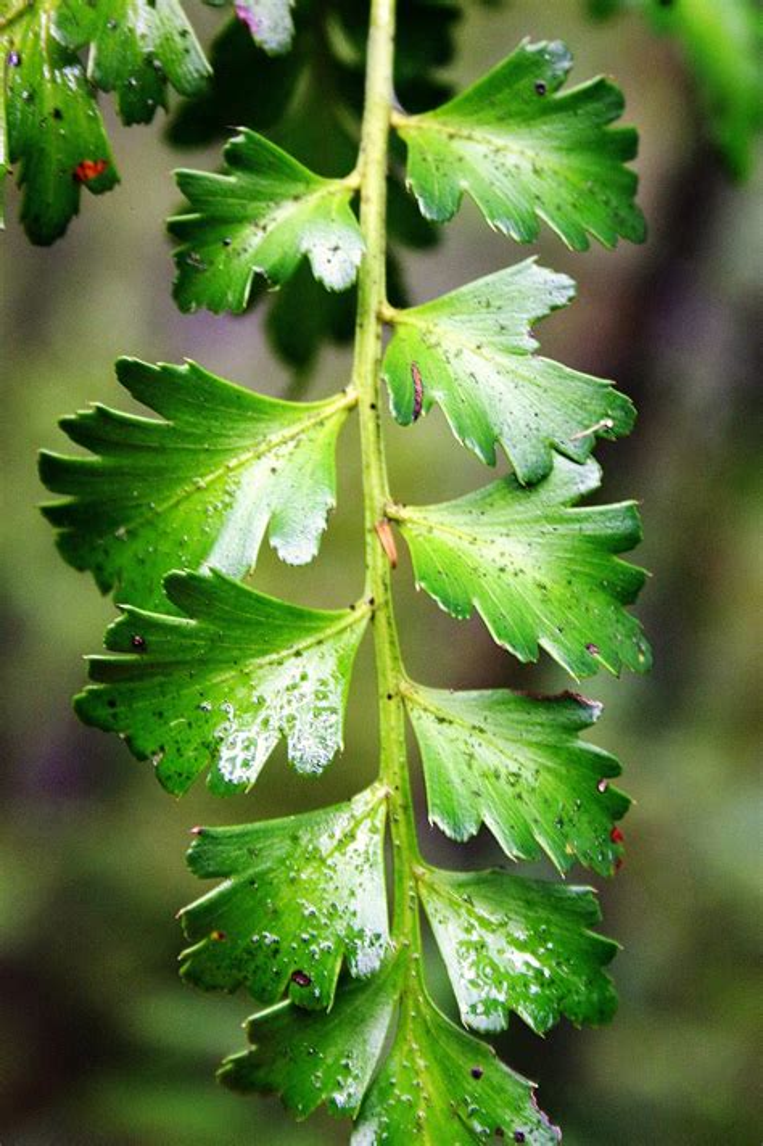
camera range to the surface at (140, 496): 0.16 metres.
the dark green leaf at pixel (192, 482) camera depth: 0.17 metres.
distance camera to the surface at (226, 609): 0.16 metres.
